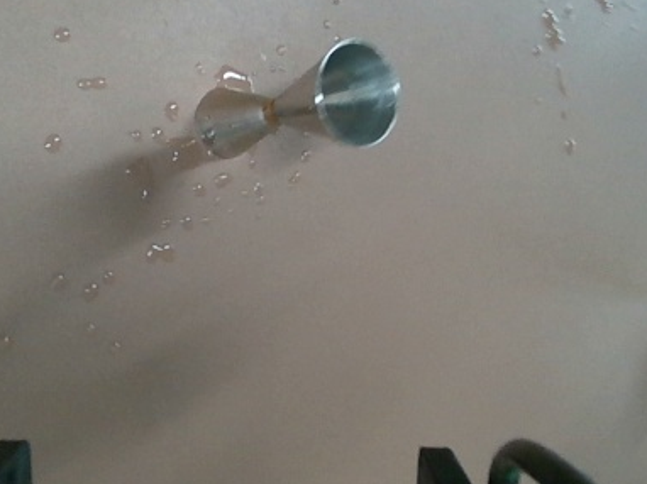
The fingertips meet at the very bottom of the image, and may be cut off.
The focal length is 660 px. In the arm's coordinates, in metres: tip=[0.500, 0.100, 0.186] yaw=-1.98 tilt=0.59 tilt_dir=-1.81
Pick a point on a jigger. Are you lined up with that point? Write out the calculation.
Jigger: pixel (302, 105)
Spot straight below the gripper: (35, 363)
Gap right in the image ≈ 0.100 m
Gap up in the image ≈ 0.121 m
Image right, in the arm's axes = (cos(yaw), sin(yaw)) = (cos(-1.98), sin(-1.98)) = (-0.398, -0.917)
Image up, in the arm's axes = (-sin(yaw), cos(yaw)) = (0.917, -0.398)
Move = gap right × image right + gap up × image up = 0.100 × (-0.398, -0.917) + 0.121 × (0.917, -0.398) = (0.071, -0.140) m
Target = tip + move = (0.500, 0.100) + (0.071, -0.140) = (0.571, -0.040) m
Length of the move = √(0.071² + (-0.140)²) = 0.157 m
Lined up (within 0.02 m)? 0.157 ≥ 0.02, so no
